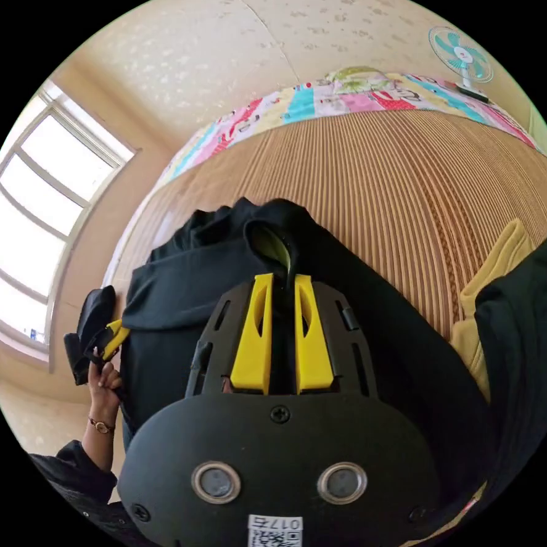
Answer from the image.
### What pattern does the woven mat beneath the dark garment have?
Narrow parallel stripes

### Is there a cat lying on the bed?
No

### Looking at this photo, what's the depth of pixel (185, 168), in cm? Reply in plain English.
The camera is 63.9cm from pixel (185, 168).

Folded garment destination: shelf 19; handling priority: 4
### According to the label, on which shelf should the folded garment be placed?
The folded garment should be placed on shelf 19.

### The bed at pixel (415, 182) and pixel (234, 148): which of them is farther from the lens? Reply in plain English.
Pixel (234, 148) is further away.

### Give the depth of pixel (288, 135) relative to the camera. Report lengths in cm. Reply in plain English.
Approximately 36.5cm.

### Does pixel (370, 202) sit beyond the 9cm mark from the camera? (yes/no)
Yes

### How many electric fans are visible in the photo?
One fan

